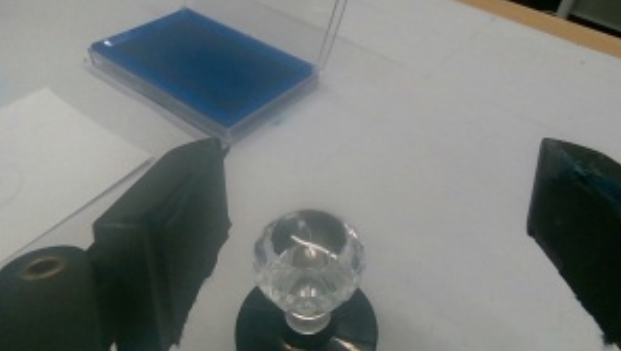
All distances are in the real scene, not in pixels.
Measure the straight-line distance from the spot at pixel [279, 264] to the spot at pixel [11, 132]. 21.9cm
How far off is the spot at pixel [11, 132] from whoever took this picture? 27.4cm
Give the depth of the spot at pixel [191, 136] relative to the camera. 27.8cm
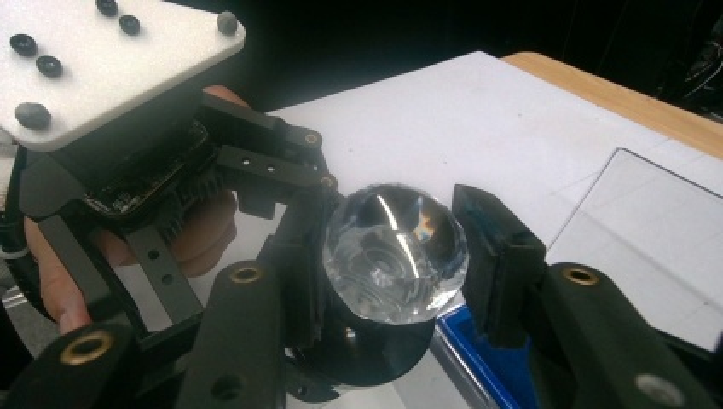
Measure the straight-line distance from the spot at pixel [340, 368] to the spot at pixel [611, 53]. 153.3cm
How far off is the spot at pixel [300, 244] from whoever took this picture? 7.6cm
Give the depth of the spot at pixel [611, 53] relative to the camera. 124.6cm
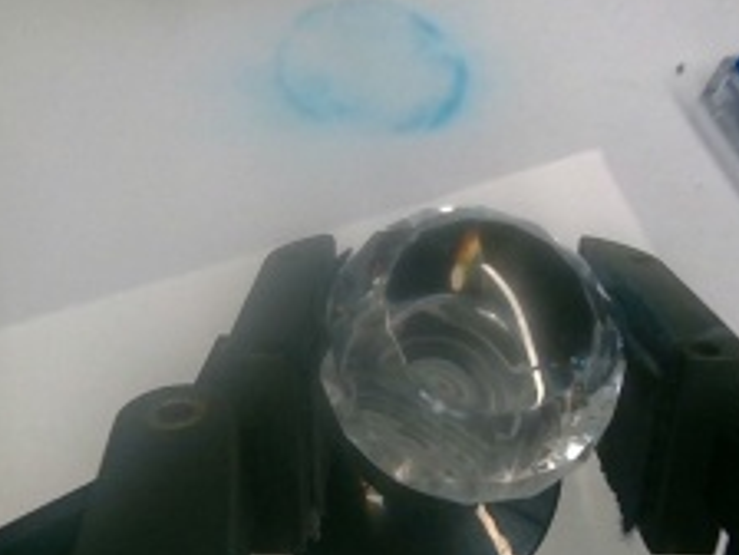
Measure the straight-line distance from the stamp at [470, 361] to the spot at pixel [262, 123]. 10.7cm
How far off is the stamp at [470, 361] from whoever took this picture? 8.3cm
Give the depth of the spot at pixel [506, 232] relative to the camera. 8.7cm
